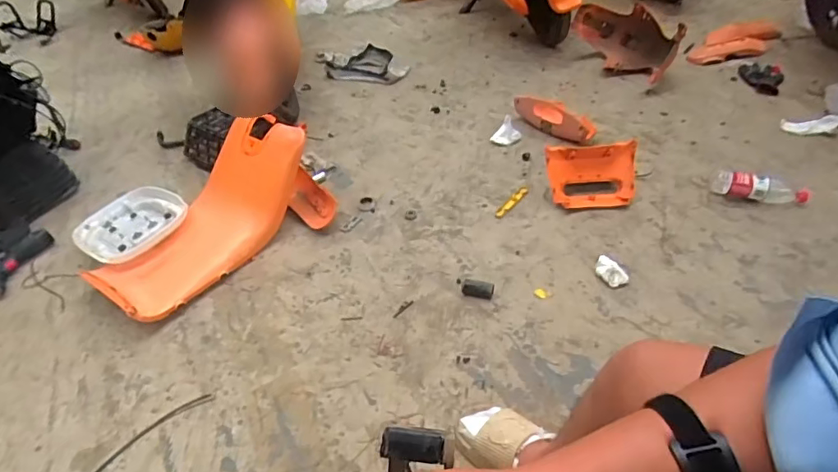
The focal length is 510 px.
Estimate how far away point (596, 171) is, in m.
1.36
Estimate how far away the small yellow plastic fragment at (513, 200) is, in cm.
145.3
